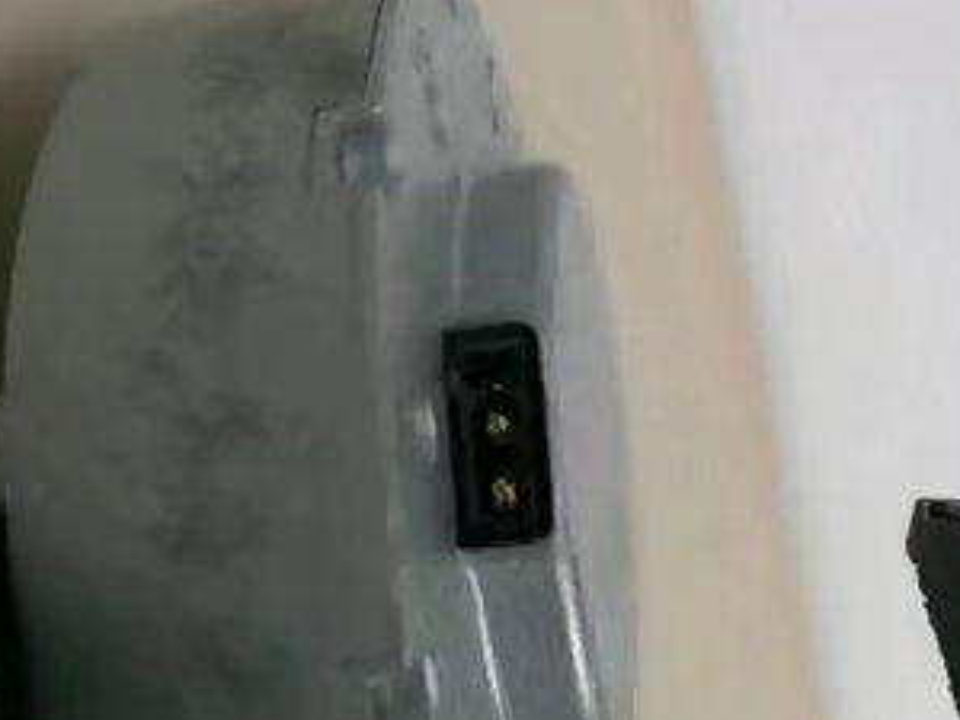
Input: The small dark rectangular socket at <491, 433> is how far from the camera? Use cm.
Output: It's roughly 8.1 centimeters from the lens.
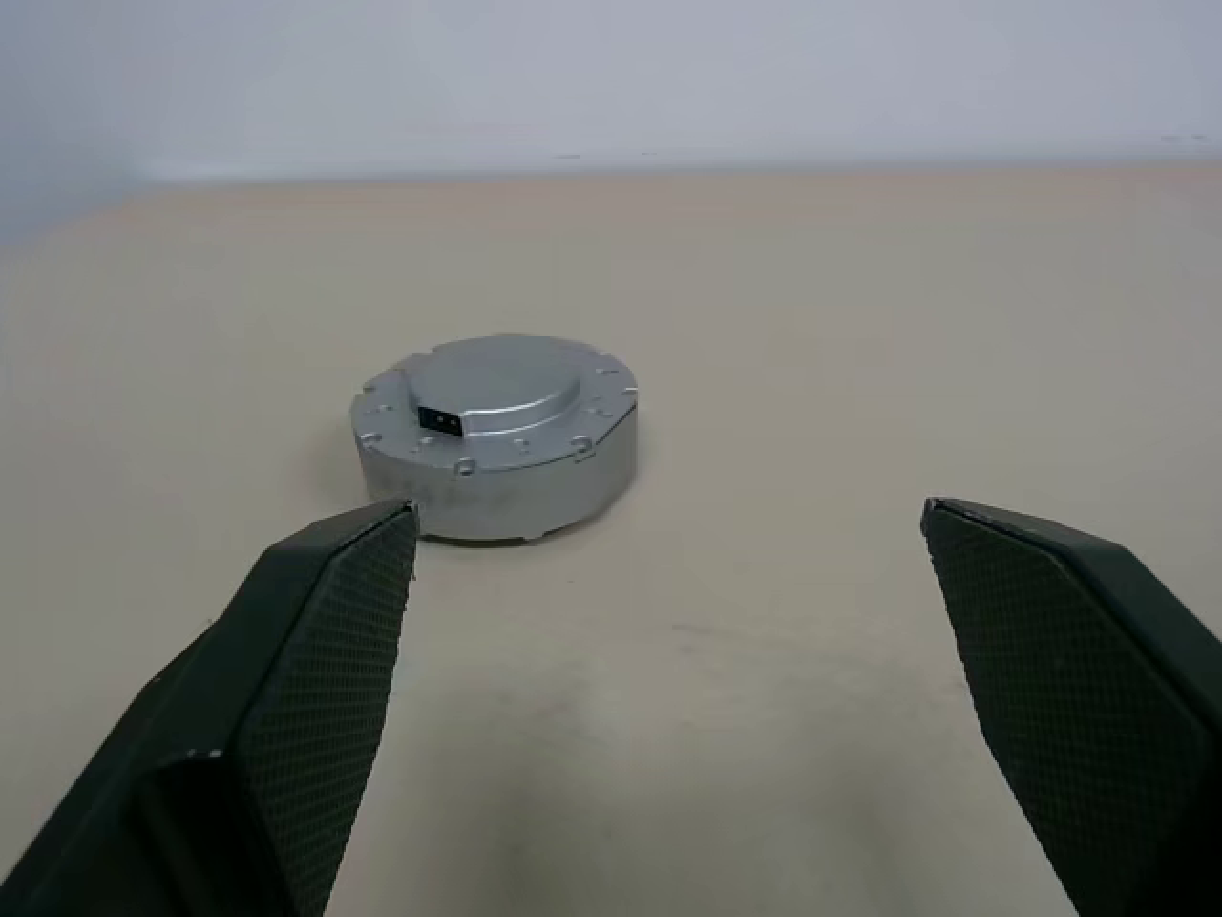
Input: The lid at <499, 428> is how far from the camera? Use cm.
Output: It's roughly 21.7 centimeters from the lens.
